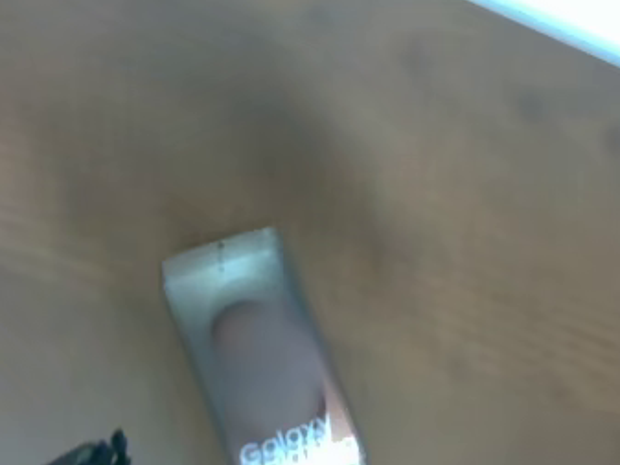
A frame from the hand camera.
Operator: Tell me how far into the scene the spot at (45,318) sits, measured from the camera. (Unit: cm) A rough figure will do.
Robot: ~36 centimeters.
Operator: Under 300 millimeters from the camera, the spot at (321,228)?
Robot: No.
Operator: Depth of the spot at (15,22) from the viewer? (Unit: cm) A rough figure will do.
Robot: ~43 centimeters.
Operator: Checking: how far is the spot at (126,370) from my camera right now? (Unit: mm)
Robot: ~362 millimeters.
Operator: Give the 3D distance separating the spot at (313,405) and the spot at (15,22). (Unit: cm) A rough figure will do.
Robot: ~31 centimeters.
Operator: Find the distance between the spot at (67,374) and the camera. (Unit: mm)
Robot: ~355 millimeters.
